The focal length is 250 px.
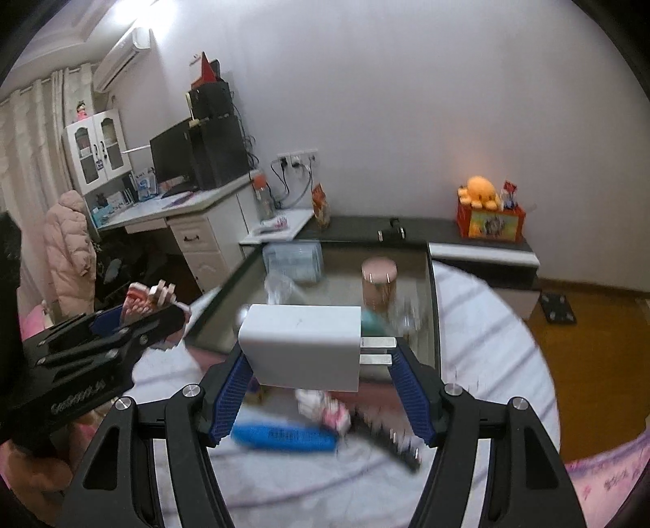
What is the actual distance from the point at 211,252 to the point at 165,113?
50.49 inches

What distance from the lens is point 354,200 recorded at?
4.386 ft

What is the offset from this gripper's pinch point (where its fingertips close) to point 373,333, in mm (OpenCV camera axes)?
(53, 20, 122)

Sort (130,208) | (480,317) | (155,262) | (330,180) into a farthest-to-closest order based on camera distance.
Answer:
(155,262) > (130,208) > (330,180) > (480,317)

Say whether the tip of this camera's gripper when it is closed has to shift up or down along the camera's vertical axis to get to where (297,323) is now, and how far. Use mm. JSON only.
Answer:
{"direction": "up", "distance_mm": 18}

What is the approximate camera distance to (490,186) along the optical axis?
0.864 m

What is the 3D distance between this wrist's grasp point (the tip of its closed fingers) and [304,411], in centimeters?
10.9

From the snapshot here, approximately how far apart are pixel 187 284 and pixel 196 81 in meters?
1.527

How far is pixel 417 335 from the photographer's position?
27.6 centimetres

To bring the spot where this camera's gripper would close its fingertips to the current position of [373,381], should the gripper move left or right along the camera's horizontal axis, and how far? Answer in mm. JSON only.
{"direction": "right", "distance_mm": 44}

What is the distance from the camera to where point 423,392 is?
72mm

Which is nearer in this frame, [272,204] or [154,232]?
[272,204]

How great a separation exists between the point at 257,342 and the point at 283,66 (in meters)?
1.448

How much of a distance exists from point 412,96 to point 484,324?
1145 mm

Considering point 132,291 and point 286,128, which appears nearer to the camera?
point 132,291

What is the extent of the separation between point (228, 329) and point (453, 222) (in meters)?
1.228

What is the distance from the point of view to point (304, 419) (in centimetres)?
22.3

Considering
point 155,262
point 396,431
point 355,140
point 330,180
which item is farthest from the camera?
point 155,262

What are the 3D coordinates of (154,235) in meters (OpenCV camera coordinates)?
(-1.706, -0.448, 2.152)

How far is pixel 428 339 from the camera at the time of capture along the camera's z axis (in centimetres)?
26.2

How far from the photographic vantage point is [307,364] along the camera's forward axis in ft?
0.332

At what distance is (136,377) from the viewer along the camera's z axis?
0.909 feet

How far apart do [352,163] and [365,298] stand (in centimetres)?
109.1

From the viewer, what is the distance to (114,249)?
143.9 cm

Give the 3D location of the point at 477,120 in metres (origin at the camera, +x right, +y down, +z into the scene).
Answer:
(0.760, -0.766, 0.847)

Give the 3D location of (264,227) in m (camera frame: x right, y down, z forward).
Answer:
(-0.289, -0.267, 1.258)
